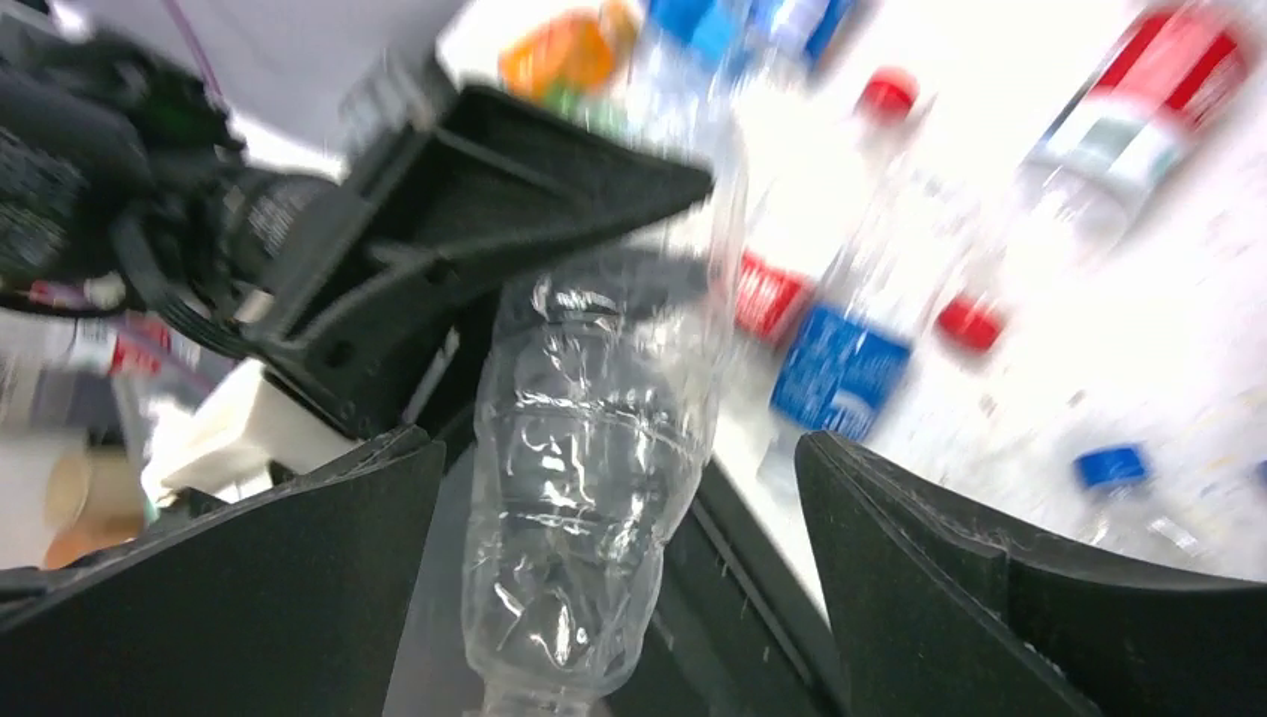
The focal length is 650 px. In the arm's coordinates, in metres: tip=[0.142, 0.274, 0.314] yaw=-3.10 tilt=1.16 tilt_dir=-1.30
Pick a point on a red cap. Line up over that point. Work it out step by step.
Red cap: pixel (891, 90)
Going straight down, the gripper lands at: (849, 484)
Gap right in the image ≈ 0.052 m
Gap up in the image ≈ 0.235 m
Image right, in the arm's axes = (cos(yaw), sin(yaw)) = (cos(-3.10), sin(-3.10)) = (-0.999, -0.042)
Image up, in the arm's axes = (-sin(yaw), cos(yaw)) = (0.042, -0.999)
Move = gap right × image right + gap up × image up = 0.052 × (-0.999, -0.042) + 0.235 × (0.042, -0.999) = (-0.042, -0.237) m
New position = tip + move = (0.142, 0.274) + (-0.042, -0.237) = (0.100, 0.037) m
Length of the move = √((-0.042)² + (-0.237)²) = 0.241 m
Already lined up (within 0.02 m)? 0.241 ≥ 0.02, so no
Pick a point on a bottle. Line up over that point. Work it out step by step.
Bottle: pixel (613, 329)
Going straight down, the gripper lands at: (849, 484)
Gap right in the image ≈ -0.024 m
Gap up in the image ≈ 0.040 m
Image right, in the arm's axes = (cos(yaw), sin(yaw)) = (cos(-3.10), sin(-3.10)) = (-0.999, -0.042)
Image up, in the arm's axes = (-sin(yaw), cos(yaw)) = (0.042, -0.999)
Move = gap right × image right + gap up × image up = -0.024 × (-0.999, -0.042) + 0.040 × (0.042, -0.999) = (0.026, -0.039) m
New position = tip + move = (0.142, 0.274) + (0.026, -0.039) = (0.168, 0.235) m
Length of the move = √(0.026² + (-0.039)²) = 0.047 m
Already lined up (within 0.02 m)? 0.047 ≥ 0.02, so no
